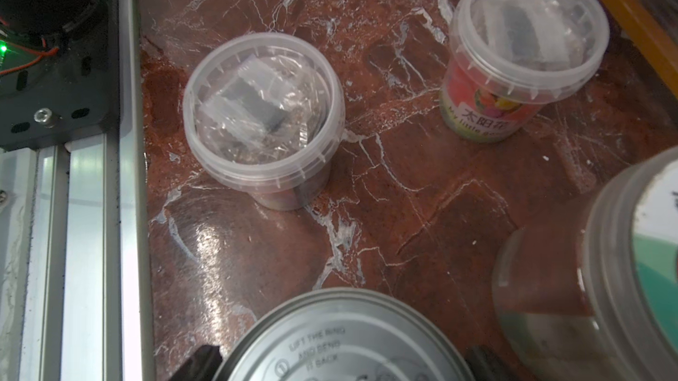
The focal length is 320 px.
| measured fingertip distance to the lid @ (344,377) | 13 mm |
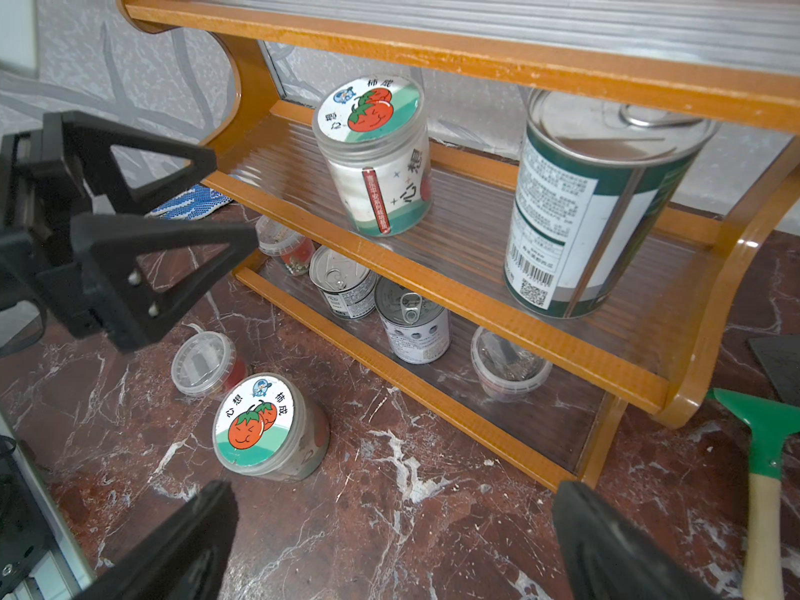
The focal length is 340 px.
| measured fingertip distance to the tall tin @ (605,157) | 141 mm |
